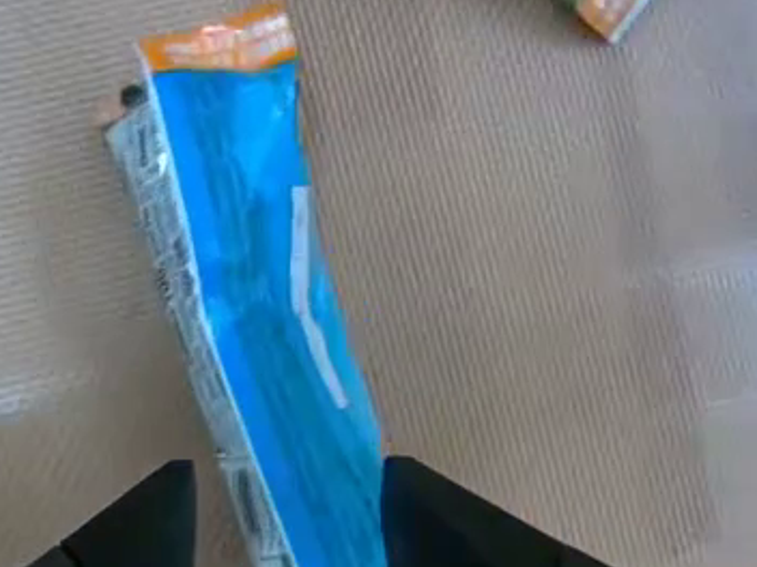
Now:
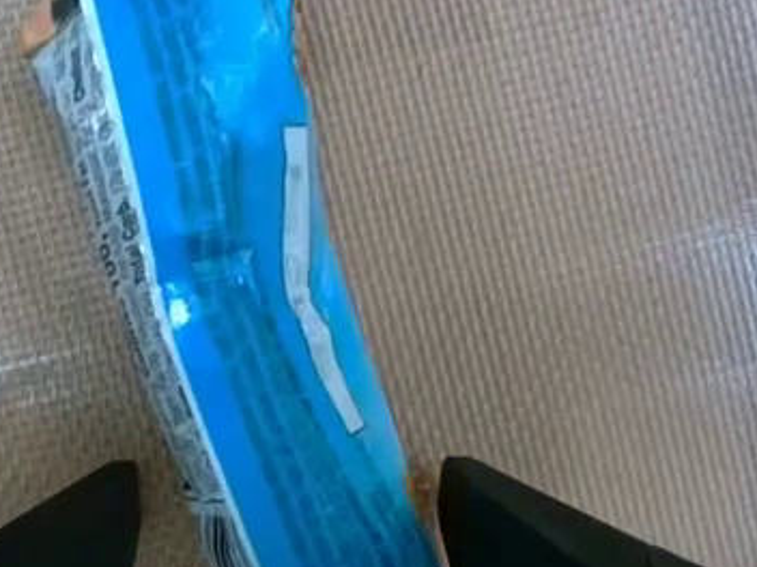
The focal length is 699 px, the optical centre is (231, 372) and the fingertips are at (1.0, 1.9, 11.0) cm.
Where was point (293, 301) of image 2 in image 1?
[297, 312]
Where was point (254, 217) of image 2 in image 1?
[270, 252]
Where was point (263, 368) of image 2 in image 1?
[277, 360]
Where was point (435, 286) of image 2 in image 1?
[403, 307]
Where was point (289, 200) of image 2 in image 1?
[294, 240]
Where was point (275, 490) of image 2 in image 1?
[286, 447]
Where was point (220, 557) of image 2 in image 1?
[243, 498]
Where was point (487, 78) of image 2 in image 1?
[442, 150]
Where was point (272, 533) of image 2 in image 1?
[283, 479]
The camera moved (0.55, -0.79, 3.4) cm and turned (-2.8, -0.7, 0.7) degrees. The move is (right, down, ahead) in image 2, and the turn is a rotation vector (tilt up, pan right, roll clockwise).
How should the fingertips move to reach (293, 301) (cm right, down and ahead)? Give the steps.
In image 1: (297, 312)
Lens distortion: small
Corrected for the turn = (297, 312) rotated by (2.8, 0.7, -0.7) degrees = (305, 276)
Disparity in y = 276 - 301 = -25 px
Pixels from centre = 276 - 372 = -96 px
Depth = (focal length * move down - pixels from centre * move ahead) / disparity = (699 * (-0.79) - (-96) * 3.4) / (-25) = (-552.21 - (-326.4)) / (-25) = -225.81 / (-25) = 9.0 cm
Right of the camera = (x - centre x) * depth / focal length = (293 - 231) * 9.0 / 699 = 0.8 cm
Down from the camera = (y - centre y) * depth / focal length = (301 - 372) * 9.0 / 699 = -0.9 cm
From the fingertips = (right, down, depth) - fingertips = (0.8, -0.9, 9.0) - (1.0, 1.9, 11.0) = (-0.2, -2.8, -2.0) cm
Would the fingertips close on that exact spot? no
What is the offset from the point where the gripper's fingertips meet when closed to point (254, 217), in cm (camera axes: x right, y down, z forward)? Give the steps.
In image 1: (270, 252)
Lens distortion: small
Corrected for the turn = (270, 252) rotated by (2.8, 0.7, -0.7) degrees = (277, 216)
Disparity in x = 277 - 254 = 23 px
Pixels from centre = 277 - 231 = 46 px
Depth = (focal length * move right - pixels from centre * move ahead) / disparity = (699 * 0.55 - 46 * 3.4) / 23 = (384.45 - 156.4) / 23 = 228.05 / 23 = 9.9 cm
Right of the camera = (x - centre x) * depth / focal length = (254 - 231) * 9.9 / 699 = 0.3 cm
Down from the camera = (y - centre y) * depth / focal length = (217 - 372) * 9.9 / 699 = -2.2 cm
From the fingertips = (right, down, depth) - fingertips = (0.3, -2.2, 9.9) - (1.0, 1.9, 11.0) = (-0.7, -4.1, -1.1) cm
Would the fingertips close on that exact spot? no
